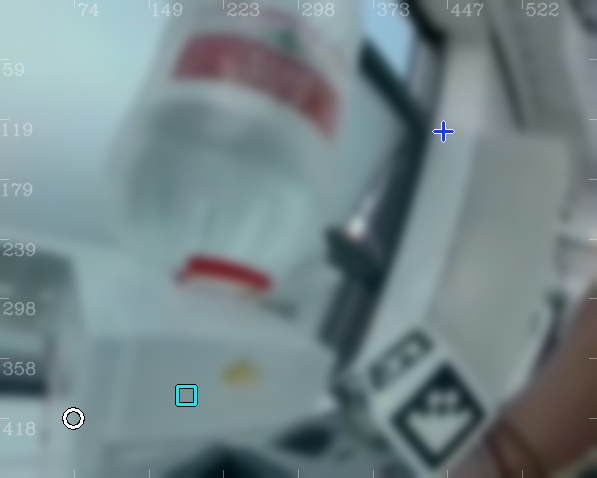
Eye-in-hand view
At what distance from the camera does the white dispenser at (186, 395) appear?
20.9 centimeters
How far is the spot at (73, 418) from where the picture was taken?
15.1 centimeters
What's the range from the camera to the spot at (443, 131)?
154.2 centimeters
